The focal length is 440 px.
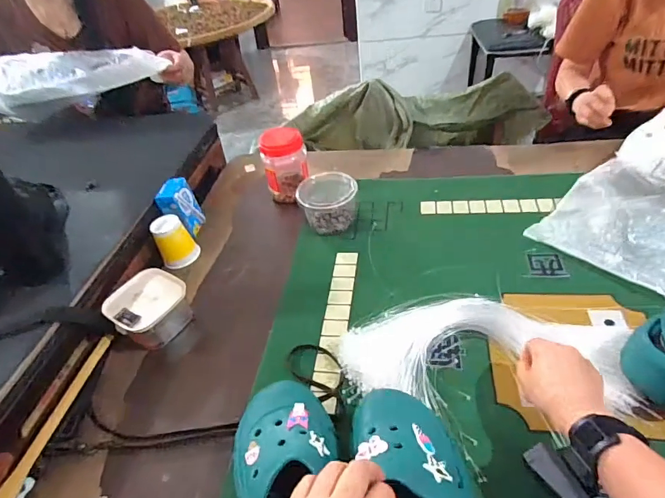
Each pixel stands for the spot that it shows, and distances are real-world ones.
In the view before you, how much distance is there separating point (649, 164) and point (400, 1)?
2163 mm

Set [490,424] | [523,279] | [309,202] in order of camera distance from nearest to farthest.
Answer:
1. [490,424]
2. [523,279]
3. [309,202]

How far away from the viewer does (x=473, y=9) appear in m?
2.45

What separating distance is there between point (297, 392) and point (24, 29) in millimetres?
1288

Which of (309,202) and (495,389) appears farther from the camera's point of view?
(309,202)

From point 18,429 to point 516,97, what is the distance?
136.5 cm

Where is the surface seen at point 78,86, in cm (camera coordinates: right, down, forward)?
(-59.2, -38.0, 101.8)

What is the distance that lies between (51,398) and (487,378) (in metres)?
0.59

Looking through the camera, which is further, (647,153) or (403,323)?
(647,153)

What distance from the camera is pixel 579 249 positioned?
2.332 ft

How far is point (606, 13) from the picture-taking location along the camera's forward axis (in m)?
0.95

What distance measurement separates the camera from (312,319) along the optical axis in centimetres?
69.1

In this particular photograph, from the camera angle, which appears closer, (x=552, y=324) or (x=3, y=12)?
(x=552, y=324)

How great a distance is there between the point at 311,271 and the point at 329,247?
69 millimetres

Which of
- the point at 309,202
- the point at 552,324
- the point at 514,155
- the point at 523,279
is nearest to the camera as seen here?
the point at 552,324

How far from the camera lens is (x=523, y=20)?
85.03 inches

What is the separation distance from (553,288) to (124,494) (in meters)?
0.67

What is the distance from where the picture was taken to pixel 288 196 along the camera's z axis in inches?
36.68

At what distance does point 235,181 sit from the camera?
1044 mm

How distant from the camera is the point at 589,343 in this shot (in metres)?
0.58

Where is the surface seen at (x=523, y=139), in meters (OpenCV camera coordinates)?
(0.612, -0.352, 1.399)

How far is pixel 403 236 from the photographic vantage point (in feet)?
2.67

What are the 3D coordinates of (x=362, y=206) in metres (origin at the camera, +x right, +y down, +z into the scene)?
(0.061, -0.086, 0.876)
